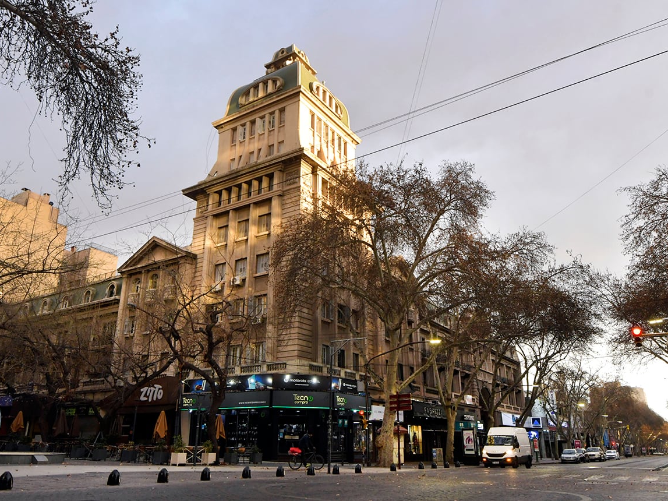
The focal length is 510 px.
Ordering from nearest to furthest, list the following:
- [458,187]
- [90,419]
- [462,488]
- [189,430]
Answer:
[462,488] → [458,187] → [189,430] → [90,419]

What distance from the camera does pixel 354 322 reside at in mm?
37935

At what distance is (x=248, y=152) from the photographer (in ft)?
131

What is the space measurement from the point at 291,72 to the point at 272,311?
2004 cm

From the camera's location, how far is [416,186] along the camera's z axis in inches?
1076

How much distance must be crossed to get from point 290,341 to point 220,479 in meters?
16.2

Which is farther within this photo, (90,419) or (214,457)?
(90,419)

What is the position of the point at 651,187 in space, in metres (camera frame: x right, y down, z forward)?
(13.73, -2.71, 22.45)

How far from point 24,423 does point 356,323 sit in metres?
29.0

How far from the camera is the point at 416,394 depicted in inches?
1683

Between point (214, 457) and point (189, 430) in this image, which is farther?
point (189, 430)

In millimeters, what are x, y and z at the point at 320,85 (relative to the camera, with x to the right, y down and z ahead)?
(-1150, -13479, 42143)

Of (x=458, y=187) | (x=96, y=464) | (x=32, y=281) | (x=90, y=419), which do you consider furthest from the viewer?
(x=90, y=419)

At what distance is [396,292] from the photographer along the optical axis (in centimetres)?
2871

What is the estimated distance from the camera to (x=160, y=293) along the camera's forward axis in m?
32.4

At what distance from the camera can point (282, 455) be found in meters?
29.6

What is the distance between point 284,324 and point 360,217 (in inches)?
296

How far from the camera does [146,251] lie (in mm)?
39718

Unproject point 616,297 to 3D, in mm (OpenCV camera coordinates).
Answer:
(17145, 2880, 31518)

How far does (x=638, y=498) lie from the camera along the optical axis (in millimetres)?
10842

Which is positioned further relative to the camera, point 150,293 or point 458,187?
point 150,293

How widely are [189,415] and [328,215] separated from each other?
16788mm

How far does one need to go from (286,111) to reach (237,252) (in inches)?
453
